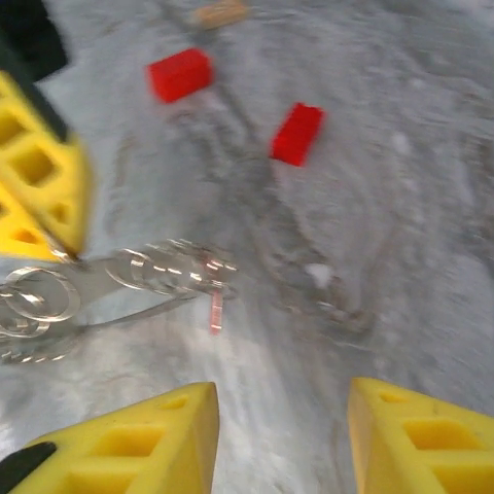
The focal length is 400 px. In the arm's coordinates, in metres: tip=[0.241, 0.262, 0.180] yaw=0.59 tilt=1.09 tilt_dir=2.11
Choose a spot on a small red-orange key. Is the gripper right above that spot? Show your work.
Small red-orange key: pixel (215, 309)
Going straight down, the gripper lands at: (258, 487)
Gap right in the image ~ -0.032 m
Gap up in the image ~ 0.109 m
Image right, in the arm's axes = (cos(yaw), sin(yaw)) = (cos(0.59), sin(0.59)) = (0.831, 0.556)
Image up, in the arm's axes = (-sin(yaw), cos(yaw)) = (-0.556, 0.831)
Move = gap right * image right + gap up * image up = -0.032 * (0.831, 0.556) + 0.109 * (-0.556, 0.831) = (-0.087, 0.073) m
Target = tip + move = (0.241, 0.262) + (-0.087, 0.073) = (0.154, 0.335) m
Length of the move = sqrt((-0.087)**2 + 0.073**2) = 0.114 m
Lined up (within 0.02 m)? 0.114 >= 0.02, so no
